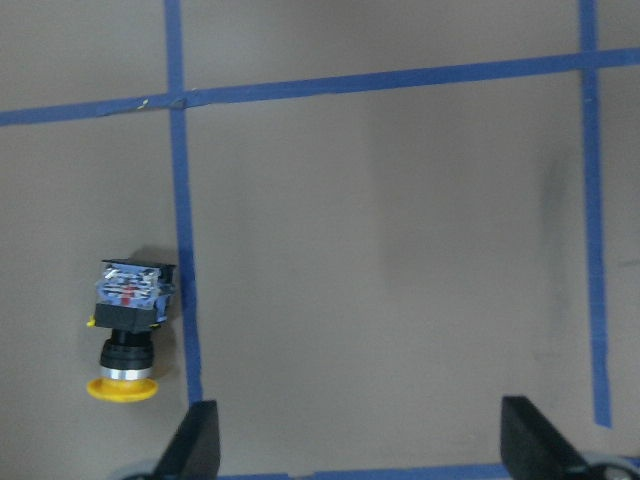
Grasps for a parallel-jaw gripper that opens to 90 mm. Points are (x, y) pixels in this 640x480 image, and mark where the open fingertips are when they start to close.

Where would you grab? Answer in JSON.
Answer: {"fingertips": [[85, 314], [187, 331]]}

